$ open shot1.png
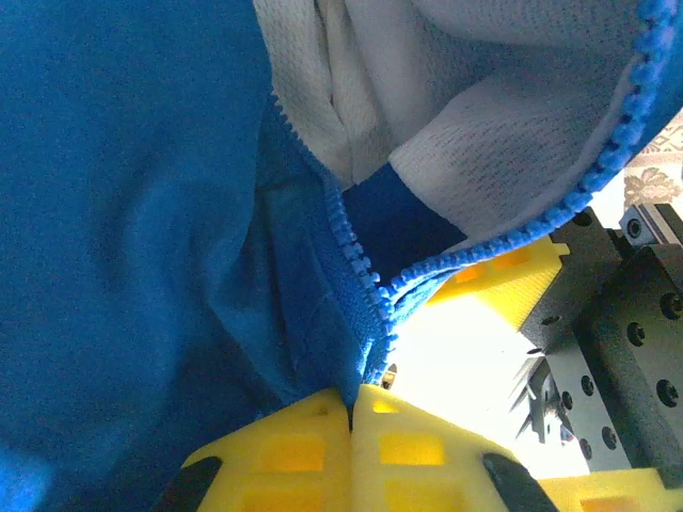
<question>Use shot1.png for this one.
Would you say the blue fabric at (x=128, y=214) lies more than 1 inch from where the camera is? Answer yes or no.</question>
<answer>yes</answer>
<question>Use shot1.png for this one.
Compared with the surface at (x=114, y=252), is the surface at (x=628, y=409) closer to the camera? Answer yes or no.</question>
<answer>no</answer>
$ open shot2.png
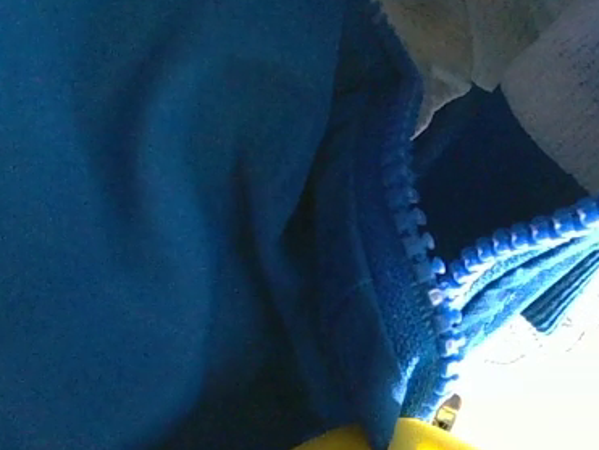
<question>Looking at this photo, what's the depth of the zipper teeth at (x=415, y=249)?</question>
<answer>Estimated at 3.5 inches.</answer>
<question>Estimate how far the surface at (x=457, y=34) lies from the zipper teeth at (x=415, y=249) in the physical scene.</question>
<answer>It's about 2.5 inches.</answer>
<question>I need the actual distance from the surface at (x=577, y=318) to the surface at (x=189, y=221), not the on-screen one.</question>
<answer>6.5 inches or so.</answer>
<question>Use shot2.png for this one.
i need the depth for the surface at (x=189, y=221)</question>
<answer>Looks like 3.9 inches.</answer>
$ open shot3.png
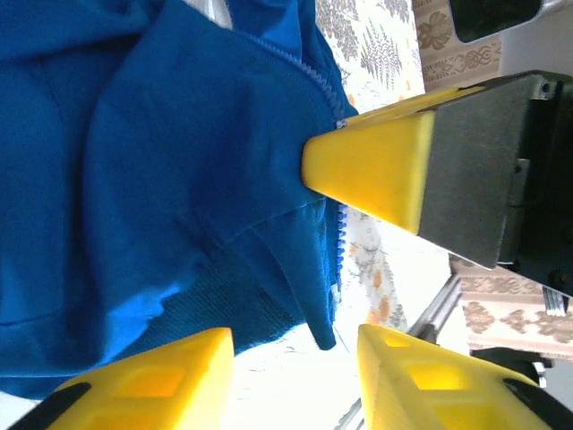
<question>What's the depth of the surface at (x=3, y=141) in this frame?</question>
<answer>4.2 inches.</answer>
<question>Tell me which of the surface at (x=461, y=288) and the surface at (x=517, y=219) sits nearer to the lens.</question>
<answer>Closer: the surface at (x=517, y=219)</answer>
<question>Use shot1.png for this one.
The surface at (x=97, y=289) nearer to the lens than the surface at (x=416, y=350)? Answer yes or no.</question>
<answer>yes</answer>
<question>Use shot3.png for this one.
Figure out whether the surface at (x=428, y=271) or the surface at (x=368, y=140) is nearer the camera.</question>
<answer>The surface at (x=368, y=140) is nearer the lens.</answer>
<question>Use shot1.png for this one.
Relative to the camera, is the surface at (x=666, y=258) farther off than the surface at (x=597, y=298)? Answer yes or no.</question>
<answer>no</answer>
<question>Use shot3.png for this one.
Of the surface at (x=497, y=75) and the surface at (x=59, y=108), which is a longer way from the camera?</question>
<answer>The surface at (x=497, y=75), it's more distant.</answer>
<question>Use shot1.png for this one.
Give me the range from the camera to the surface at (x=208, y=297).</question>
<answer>I'd estimate 4.0 inches.</answer>
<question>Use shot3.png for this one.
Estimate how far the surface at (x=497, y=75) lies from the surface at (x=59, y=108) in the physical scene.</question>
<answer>My estimate is 27.1 inches.</answer>
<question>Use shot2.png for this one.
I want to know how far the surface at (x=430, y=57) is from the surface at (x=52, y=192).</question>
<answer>It comes to 3.3 inches.</answer>
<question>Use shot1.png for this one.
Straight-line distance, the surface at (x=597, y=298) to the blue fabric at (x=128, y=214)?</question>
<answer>Approximately 5.2 inches.</answer>
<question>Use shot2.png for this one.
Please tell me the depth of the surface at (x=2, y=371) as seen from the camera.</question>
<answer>About 3.2 inches.</answer>
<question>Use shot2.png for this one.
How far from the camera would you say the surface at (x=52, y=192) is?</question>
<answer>Estimated at 3.4 inches.</answer>
